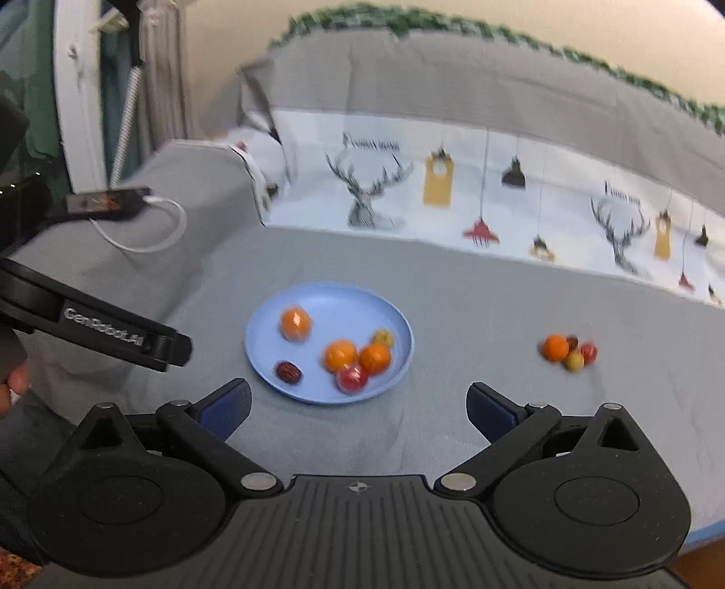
Find out if the spot at (x=244, y=31) is farther than 13 inches from the camera
1) Yes 2) No
Answer:
1
What's the straight distance from the spot at (x=603, y=277) over to the spot at (x=520, y=331)?
1) 6.7 inches 2) 12.2 inches
Answer:
2
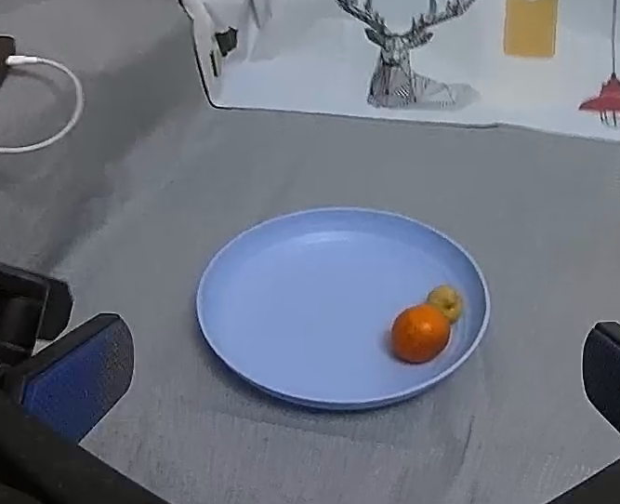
Find out if the spot at (x=42, y=182) is farther than 9.4 inches from the camera
1) No 2) Yes
Answer:
2
What's the straight distance from the spot at (x=387, y=99) over to the spot at (x=225, y=363)?
1) 7.7 inches 2) 34.9 inches 3) 16.4 inches 4) 74.4 inches
Answer:
3
